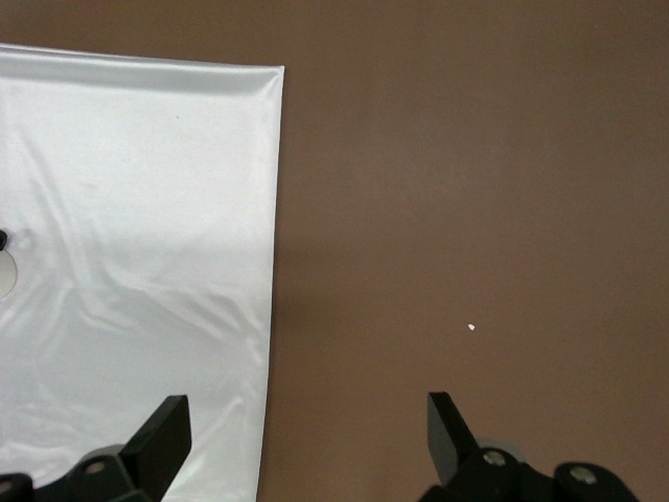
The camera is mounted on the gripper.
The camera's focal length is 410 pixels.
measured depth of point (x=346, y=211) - 0.585 m
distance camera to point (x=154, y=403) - 0.625 m
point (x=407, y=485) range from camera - 0.635 m
